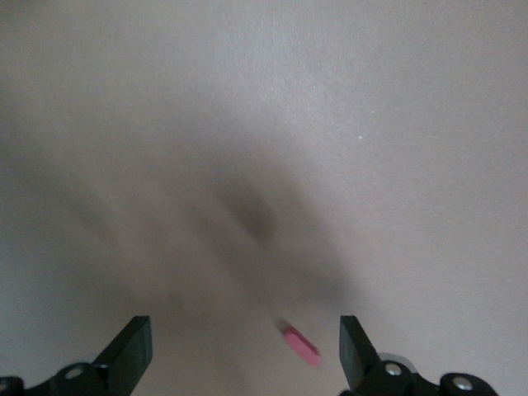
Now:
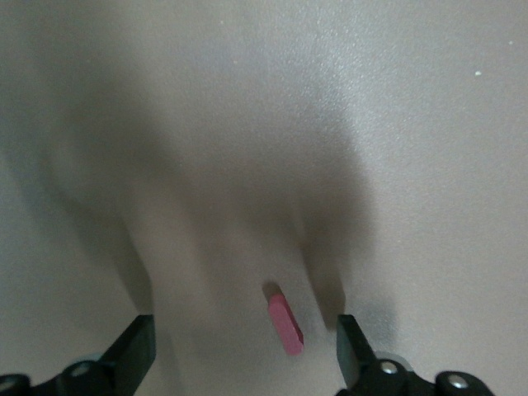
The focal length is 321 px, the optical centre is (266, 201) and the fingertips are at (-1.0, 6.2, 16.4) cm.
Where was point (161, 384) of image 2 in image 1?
out of view
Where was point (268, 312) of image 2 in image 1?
[286, 342]
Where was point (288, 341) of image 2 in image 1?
[306, 357]
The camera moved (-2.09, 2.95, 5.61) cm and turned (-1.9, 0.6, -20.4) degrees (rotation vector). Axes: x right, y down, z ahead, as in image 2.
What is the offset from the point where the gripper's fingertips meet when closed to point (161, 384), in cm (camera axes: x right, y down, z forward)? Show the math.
Same point in image 1: out of view, so can't triangulate
Depth ≈ 16.6 cm
Right of the camera ≈ -5.5 cm
Down from the camera ≈ 9.6 cm
Offset = (right, down, depth) - fingertips = (-5.5, 9.6, 16.6) - (-1.0, 6.2, 16.4) = (-4.5, 3.4, 0.2) cm
If I closed now, would that point be between the fingertips? no
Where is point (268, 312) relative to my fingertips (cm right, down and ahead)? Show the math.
Same point in image 1: (286, 342)
Lens distortion: small
Corrected for the turn = (286, 342) rotated by (1.9, -0.6, 20.4) degrees = (235, 327)
Parallax in x = 235 - 268 = -33 px
Pixels from centre = 235 - 266 = -31 px
Depth = (focal length · move right - pixels from centre · move ahead) / parallax = (321 · (-2.09) - (-31) · 5.61) / (-33) = (-670.89 - (-173.91)) / (-33) = -496.98 / (-33) = 15.1 cm
Right of the camera = (x - centre x) · depth / focal length = (268 - 266) · 15.1 / 321 = 0.1 cm
Down from the camera = (y - centre y) · depth / focal length = (312 - 201) · 15.1 / 321 = 5.2 cm
Offset = (right, down, depth) - fingertips = (0.1, 5.2, 15.1) - (-1.0, 6.2, 16.4) = (1.1, -1.0, -1.3) cm
If I closed now, would that point be between the fingertips? maybe
